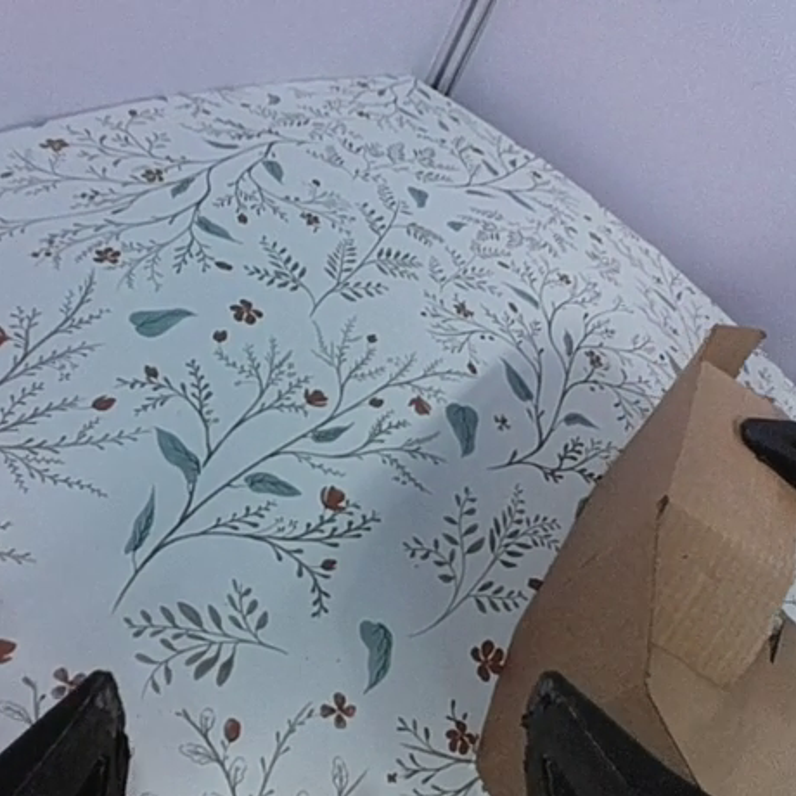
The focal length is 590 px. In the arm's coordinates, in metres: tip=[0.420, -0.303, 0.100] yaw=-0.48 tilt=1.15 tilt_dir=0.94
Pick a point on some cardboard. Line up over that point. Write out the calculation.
Cardboard: pixel (706, 561)
Spot straight below the gripper: (226, 758)
Error right in the picture ≈ 0.125 m
Error up in the picture ≈ 0.041 m
Picture right, in the arm's axes = (cos(yaw), sin(yaw)) = (cos(-0.48), sin(-0.48)) = (0.887, -0.462)
Picture up, in the arm's axes = (-sin(yaw), cos(yaw)) = (0.462, 0.887)
Move = error right × picture right + error up × picture up = 0.125 × (0.887, -0.462) + 0.041 × (0.462, 0.887) = (0.130, -0.021) m
Goal = tip + move = (0.420, -0.303) + (0.130, -0.021) = (0.550, -0.324) m
Length of the move = √(0.130² + (-0.021)²) = 0.132 m
Already lined up (within 0.02 m)? 0.132 ≥ 0.02, so no
